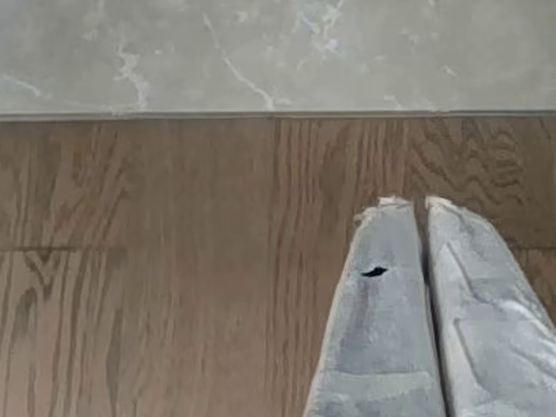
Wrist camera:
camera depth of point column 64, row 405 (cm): 77.7
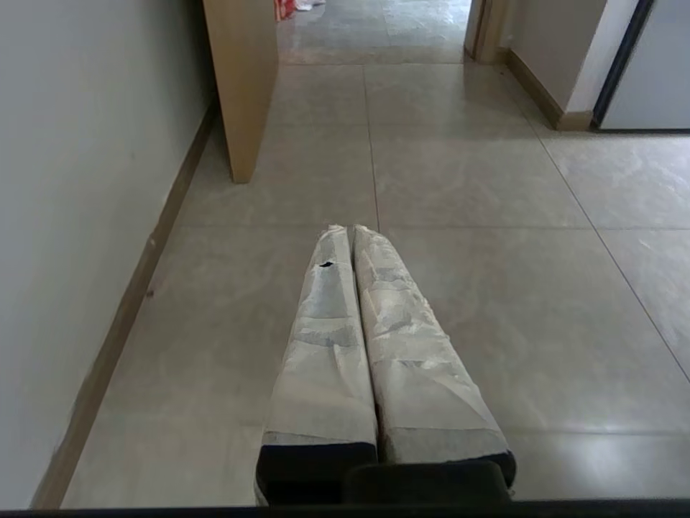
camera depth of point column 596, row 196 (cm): 150.1
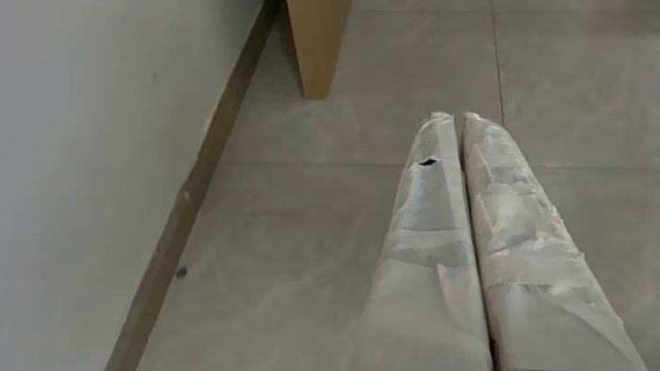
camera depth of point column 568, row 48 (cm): 143.8
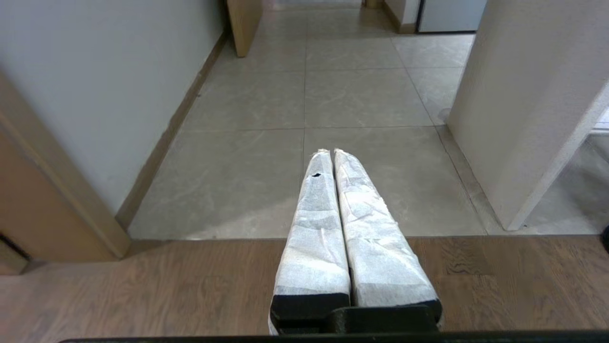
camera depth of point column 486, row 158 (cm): 111.4
